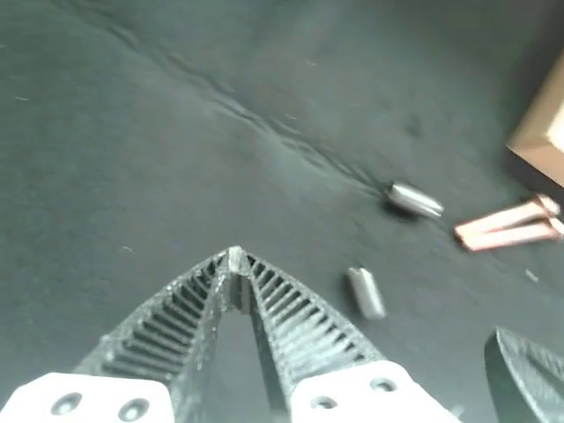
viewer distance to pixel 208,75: 10.9 inches
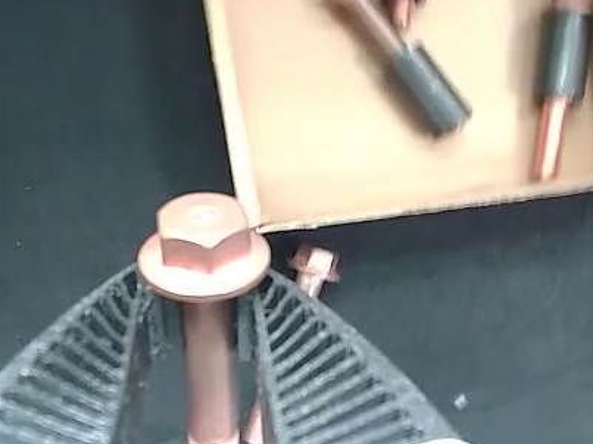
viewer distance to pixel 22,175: 9.2 inches
